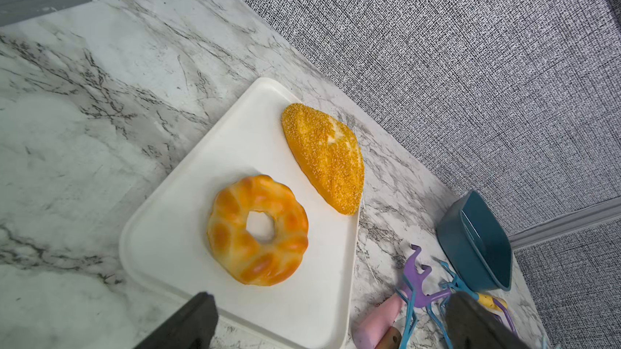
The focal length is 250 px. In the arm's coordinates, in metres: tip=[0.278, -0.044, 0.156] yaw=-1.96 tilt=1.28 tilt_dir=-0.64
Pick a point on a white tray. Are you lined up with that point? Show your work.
White tray: pixel (296, 313)
Spot straight below the gripper: (200, 345)
Offset right in the image ≈ 0.081 m
Offset up in the image ≈ 0.030 m
Image right, in the arm's axes = (cos(yaw), sin(yaw)) = (cos(-1.96), sin(-1.96)) = (-0.379, -0.925)
Image up, in the arm's axes = (-sin(yaw), cos(yaw)) = (0.925, -0.379)
Move = offset right × image right + offset up × image up = 0.081 × (-0.379, -0.925) + 0.030 × (0.925, -0.379) = (-0.003, -0.086) m
Goal = tip + move = (0.278, -0.044) + (-0.003, -0.086) = (0.275, -0.130) m
Distance to move = √((-0.003)² + (-0.086)²) = 0.086 m
Lined up (within 0.02 m)? 0.086 ≥ 0.02, so no
